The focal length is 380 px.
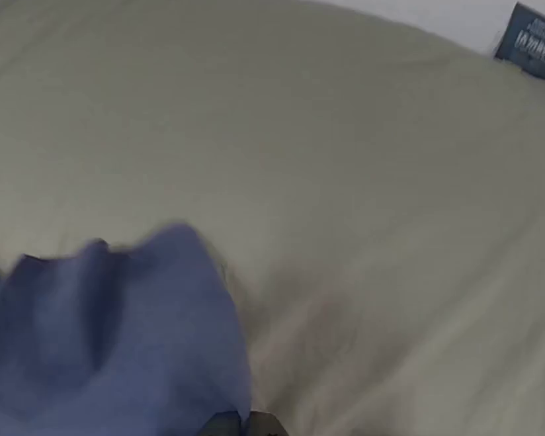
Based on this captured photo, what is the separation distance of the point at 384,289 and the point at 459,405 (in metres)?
0.10

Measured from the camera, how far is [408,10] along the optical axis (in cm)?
71.3

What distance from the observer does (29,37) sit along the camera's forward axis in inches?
18.80

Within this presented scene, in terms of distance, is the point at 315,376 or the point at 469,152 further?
the point at 469,152

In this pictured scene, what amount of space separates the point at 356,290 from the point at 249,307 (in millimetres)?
77

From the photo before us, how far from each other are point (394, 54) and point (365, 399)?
50.1 centimetres

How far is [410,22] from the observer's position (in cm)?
73.0

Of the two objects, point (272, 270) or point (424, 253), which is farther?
point (424, 253)

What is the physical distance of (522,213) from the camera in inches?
13.06

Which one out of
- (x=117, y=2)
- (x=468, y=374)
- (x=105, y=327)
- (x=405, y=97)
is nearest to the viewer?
(x=105, y=327)

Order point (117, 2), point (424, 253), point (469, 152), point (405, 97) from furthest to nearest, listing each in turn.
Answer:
point (117, 2) > point (405, 97) > point (469, 152) > point (424, 253)

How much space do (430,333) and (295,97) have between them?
0.916 ft

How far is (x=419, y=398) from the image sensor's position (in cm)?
21.0

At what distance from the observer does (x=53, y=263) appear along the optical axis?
0.748 feet

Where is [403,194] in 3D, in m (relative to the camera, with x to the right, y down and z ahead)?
(0.117, -0.023, 0.323)

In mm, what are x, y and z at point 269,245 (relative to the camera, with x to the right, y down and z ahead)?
(-2, 19, 271)

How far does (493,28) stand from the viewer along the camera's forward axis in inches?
26.98

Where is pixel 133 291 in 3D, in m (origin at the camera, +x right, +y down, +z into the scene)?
(-0.085, 0.044, 0.217)

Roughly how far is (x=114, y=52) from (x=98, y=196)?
0.27m

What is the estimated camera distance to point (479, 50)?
0.73 metres

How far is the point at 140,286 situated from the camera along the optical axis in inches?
8.64

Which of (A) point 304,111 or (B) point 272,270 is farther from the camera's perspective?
(A) point 304,111
